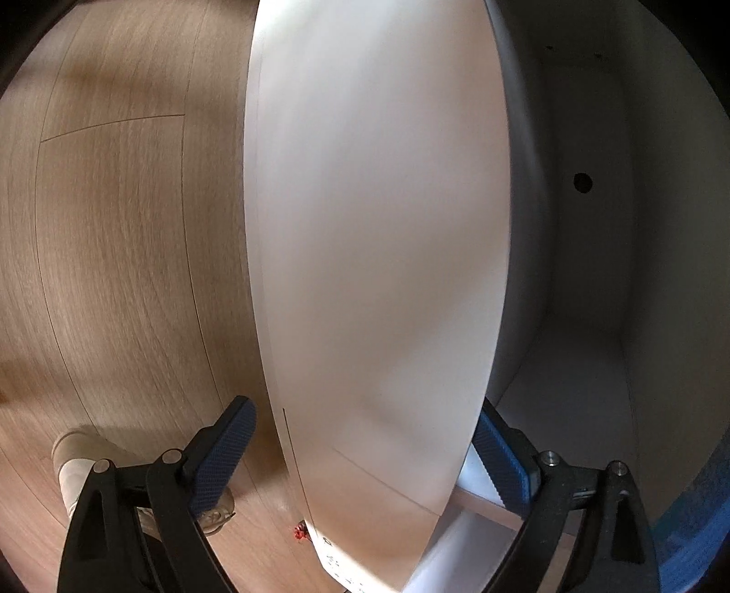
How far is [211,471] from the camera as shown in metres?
0.07

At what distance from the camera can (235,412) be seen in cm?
9.4

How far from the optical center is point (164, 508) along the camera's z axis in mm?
44

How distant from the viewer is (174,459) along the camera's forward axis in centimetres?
6.5

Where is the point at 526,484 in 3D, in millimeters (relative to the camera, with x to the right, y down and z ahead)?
(47, 48, 59)

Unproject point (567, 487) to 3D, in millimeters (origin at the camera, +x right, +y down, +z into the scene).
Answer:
(58, 48, 51)

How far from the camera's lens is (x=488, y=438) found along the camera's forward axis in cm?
8.3

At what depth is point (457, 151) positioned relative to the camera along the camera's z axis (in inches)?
2.47

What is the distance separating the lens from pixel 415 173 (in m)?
0.07

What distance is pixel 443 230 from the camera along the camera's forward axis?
0.07 meters

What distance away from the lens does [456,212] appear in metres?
0.07
